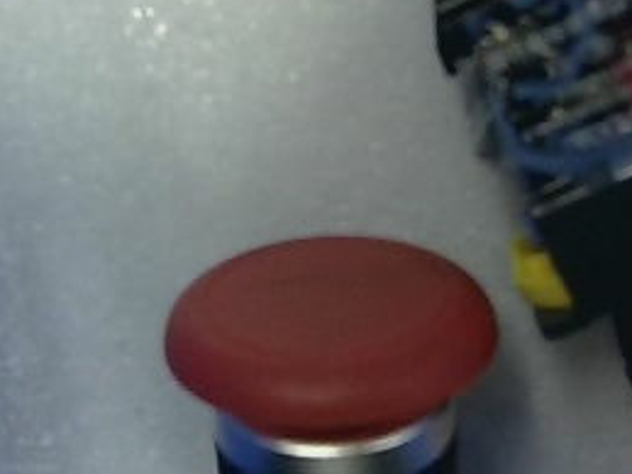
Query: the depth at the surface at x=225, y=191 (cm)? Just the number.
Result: 17.4
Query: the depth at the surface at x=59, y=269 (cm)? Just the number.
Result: 18.0
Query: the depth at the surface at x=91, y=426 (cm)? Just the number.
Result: 19.1
